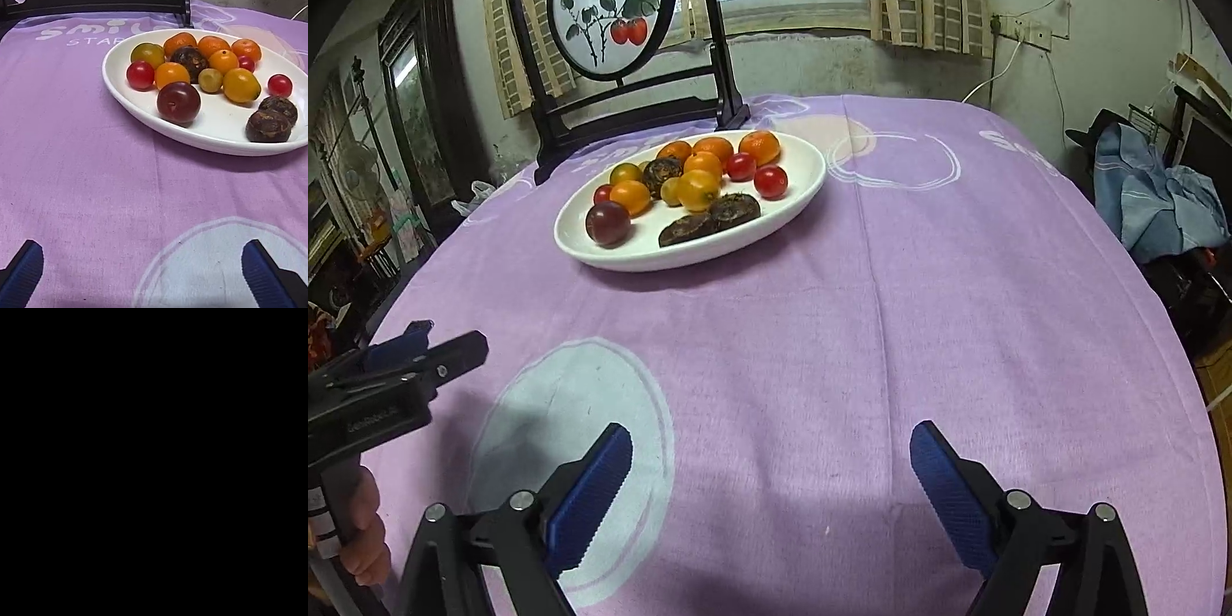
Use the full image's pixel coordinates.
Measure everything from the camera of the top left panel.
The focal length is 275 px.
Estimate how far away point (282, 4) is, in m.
0.901
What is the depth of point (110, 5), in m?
0.426
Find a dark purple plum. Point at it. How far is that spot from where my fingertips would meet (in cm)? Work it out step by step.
Where the fingertips would meet: at (140, 242), depth ≈ 13.1 cm
Dark purple plum: at (178, 101), depth ≈ 22.9 cm
Ahead = object depth − fingertip depth = 22.9 − 13.1 = 9.8 cm
Right of the fingertips ≈ 3.2 cm
Down from the fingertips ≈ -9.4 cm
Straight-line distance = √(ahead² + right² + down²) = √(9.8² + 3.2² + (-9.4)²) = 14.0 cm
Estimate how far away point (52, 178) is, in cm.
21.2
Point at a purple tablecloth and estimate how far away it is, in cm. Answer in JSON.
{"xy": [56, 145], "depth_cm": 23.6}
